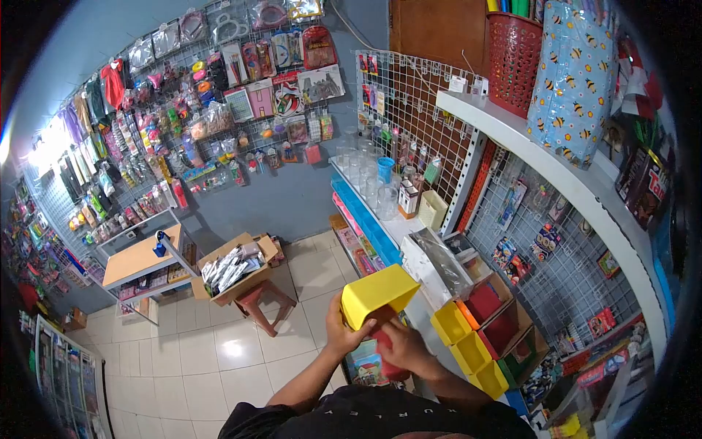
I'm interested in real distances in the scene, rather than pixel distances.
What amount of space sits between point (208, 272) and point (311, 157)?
984 mm

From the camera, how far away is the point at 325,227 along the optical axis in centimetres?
211.3

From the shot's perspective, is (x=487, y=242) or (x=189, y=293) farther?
(x=189, y=293)

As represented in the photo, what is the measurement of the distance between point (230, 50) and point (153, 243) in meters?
1.206

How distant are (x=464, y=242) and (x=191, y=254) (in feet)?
5.825

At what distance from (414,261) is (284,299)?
1128 mm

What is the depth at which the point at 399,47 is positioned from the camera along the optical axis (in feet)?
3.349

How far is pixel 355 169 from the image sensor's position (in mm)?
1216

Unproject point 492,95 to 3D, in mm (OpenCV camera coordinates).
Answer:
(415, -358, 451)

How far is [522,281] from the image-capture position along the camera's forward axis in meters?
0.744

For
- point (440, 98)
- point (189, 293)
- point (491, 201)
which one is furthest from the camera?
point (189, 293)

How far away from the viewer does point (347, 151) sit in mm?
1376

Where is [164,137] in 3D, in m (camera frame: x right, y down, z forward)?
(-1.054, -0.508, 0.938)

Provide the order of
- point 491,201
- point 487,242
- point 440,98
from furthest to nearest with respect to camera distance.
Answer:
point 487,242 > point 491,201 > point 440,98

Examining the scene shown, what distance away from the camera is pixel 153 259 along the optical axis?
3.338ft

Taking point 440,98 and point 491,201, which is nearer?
point 440,98

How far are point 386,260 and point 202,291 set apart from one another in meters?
1.018

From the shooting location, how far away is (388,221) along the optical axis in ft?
3.633

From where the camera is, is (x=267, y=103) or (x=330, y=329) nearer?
(x=330, y=329)

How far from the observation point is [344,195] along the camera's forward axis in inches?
58.09

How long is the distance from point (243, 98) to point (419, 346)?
1.345m

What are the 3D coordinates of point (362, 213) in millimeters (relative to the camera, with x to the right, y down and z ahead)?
(109, -57, 1358)

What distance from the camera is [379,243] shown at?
1193 mm
